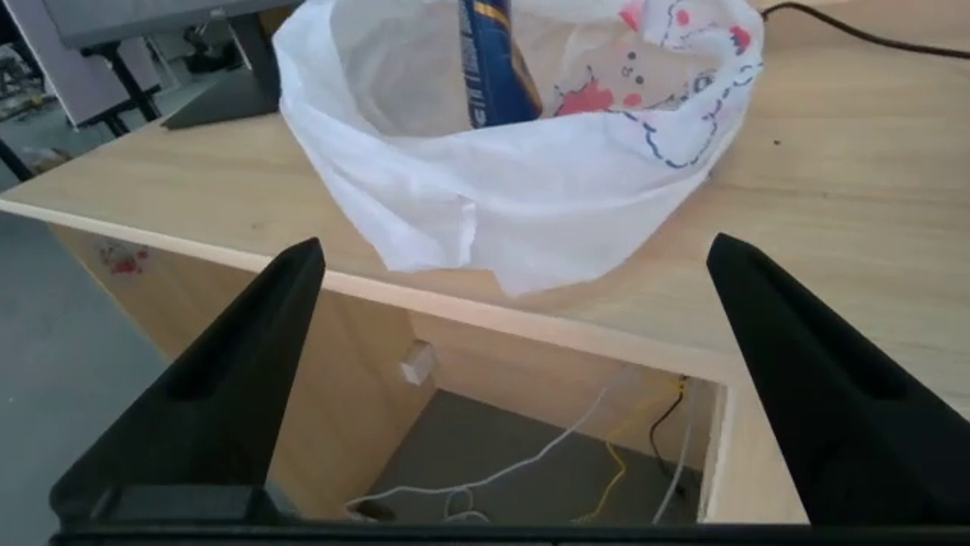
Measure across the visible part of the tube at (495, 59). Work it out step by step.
True span ≈ 4.2 cm
Edges: (461, 65), (522, 56)
Span in pixels = √((522 − 461)² + (65 − 56)²) = 62 px
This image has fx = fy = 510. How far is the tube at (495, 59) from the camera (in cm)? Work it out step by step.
Distance = focal length × true span ÷ span in pixels = 510 × 4.2 ÷ 62 = 34.5 cm
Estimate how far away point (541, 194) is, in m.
0.260
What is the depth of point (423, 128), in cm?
39.3
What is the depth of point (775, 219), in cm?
27.2
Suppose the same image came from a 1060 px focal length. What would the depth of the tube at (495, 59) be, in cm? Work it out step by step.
Distance = focal length × true span ÷ span in pixels = 1060 × 4.2 ÷ 62 = 71.8 cm
